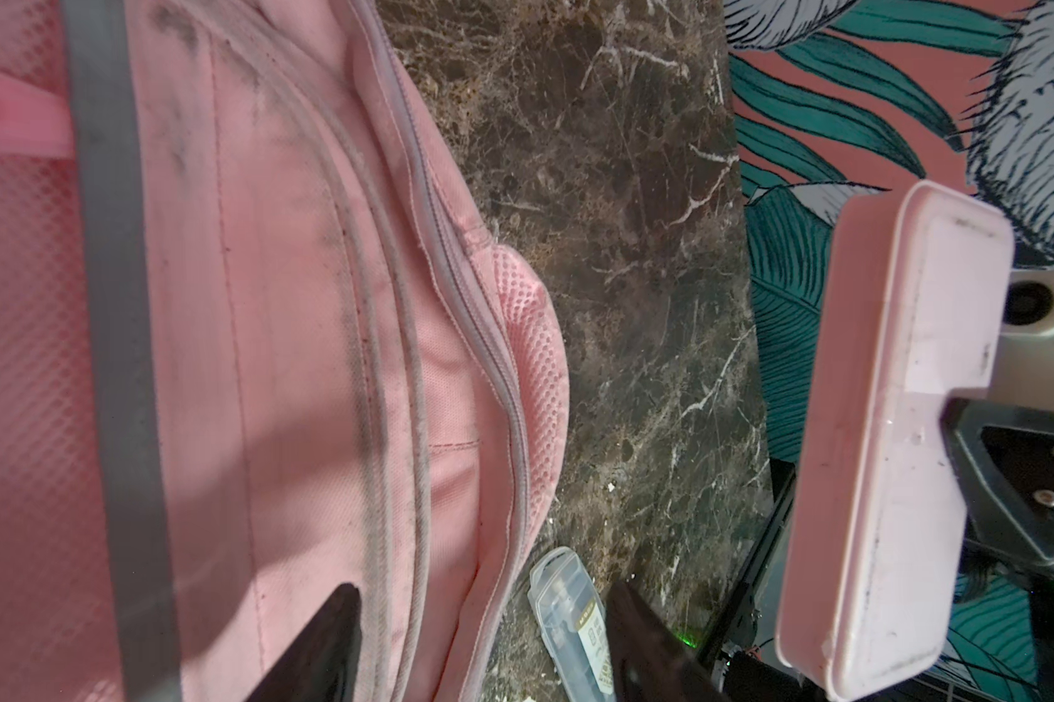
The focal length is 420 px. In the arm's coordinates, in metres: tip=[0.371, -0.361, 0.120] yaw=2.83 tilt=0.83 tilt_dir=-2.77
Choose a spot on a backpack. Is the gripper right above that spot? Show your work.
Backpack: at (280, 326)
Spot straight below the gripper: (393, 552)
Error right in the picture ≈ -0.031 m
Error up in the picture ≈ 0.059 m
Picture right, in the arm's axes = (cos(yaw), sin(yaw)) = (cos(2.83), sin(2.83)) = (-0.952, 0.307)
Picture up, in the arm's axes = (-sin(yaw), cos(yaw)) = (-0.307, -0.952)
Move = error right × picture right + error up × picture up = -0.031 × (-0.952, 0.307) + 0.059 × (-0.307, -0.952) = (0.011, -0.066) m
Goal = tip + move = (0.371, -0.361) + (0.011, -0.066) = (0.382, -0.427) m
Length of the move = √(0.011² + (-0.066)²) = 0.067 m
Lined up (within 0.02 m)? 0.067 ≥ 0.02, so no
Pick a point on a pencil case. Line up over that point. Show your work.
Pencil case: at (894, 456)
Spot straight below the gripper: (393, 552)
Error right in the picture ≈ 0.175 m
Error up in the picture ≈ 0.018 m
Picture right, in the arm's axes = (cos(yaw), sin(yaw)) = (cos(2.83), sin(2.83)) = (-0.952, 0.307)
Picture up, in the arm's axes = (-sin(yaw), cos(yaw)) = (-0.307, -0.952)
Move = error right × picture right + error up × picture up = 0.175 × (-0.952, 0.307) + 0.018 × (-0.307, -0.952) = (-0.172, 0.037) m
Goal = tip + move = (0.371, -0.361) + (-0.172, 0.037) = (0.199, -0.324) m
Length of the move = √((-0.172)² + 0.037²) = 0.176 m
Lined up before the move (within 0.02 m)? 0.176 ≥ 0.02, so no
